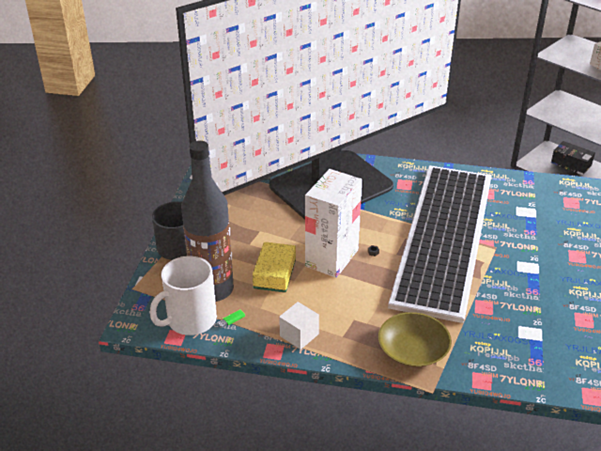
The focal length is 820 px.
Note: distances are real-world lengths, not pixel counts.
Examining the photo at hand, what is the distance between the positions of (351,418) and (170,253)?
32.54 inches

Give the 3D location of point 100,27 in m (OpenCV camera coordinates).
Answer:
(-0.904, -0.895, 3.724)

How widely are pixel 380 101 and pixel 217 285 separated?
52.0cm

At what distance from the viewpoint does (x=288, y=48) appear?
1.438m

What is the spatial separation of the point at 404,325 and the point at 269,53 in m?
0.519

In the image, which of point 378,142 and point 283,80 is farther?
point 378,142

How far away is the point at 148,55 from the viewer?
366.3 centimetres

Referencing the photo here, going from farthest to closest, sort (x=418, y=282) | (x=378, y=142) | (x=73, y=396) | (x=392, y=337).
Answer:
(x=378, y=142), (x=73, y=396), (x=418, y=282), (x=392, y=337)

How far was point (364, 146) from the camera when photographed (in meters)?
3.091

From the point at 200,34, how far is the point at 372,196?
0.524 m

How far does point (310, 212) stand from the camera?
1.425 metres

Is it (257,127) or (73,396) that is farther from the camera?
(73,396)

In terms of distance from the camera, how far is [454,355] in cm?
134.1

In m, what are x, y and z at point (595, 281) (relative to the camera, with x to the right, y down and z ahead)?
(0.531, 0.100, 1.478)

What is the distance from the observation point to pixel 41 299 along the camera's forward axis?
245.1cm

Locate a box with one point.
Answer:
[332,222]

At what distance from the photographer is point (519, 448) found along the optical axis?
2.033 meters

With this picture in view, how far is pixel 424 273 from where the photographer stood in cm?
146.9

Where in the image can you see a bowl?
[414,339]
